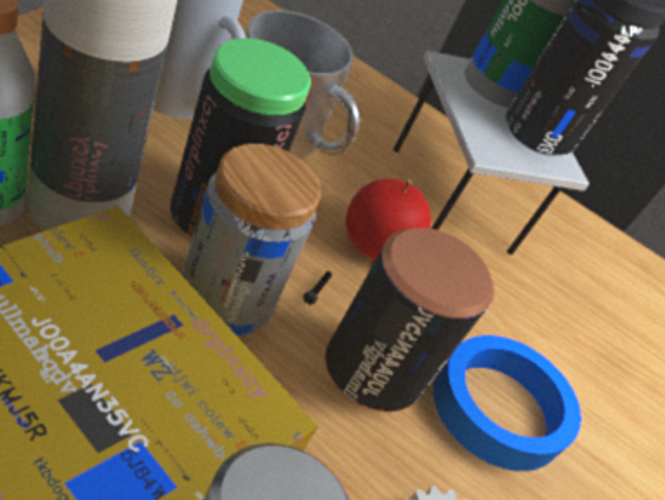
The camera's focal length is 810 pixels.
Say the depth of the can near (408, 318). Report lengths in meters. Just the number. 0.492
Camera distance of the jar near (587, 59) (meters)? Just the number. 0.621
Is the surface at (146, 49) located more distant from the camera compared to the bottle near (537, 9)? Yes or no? No.
